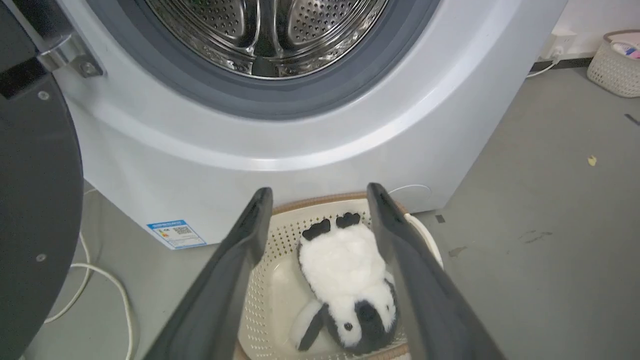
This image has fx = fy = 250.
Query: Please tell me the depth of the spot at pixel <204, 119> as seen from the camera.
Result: About 31 cm
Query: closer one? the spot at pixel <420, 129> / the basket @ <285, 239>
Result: The spot at pixel <420, 129>
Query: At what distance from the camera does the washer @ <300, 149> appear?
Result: About 37 cm
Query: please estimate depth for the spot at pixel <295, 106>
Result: About 32 cm
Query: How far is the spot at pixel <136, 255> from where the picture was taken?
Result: About 55 cm
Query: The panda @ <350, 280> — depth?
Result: About 38 cm
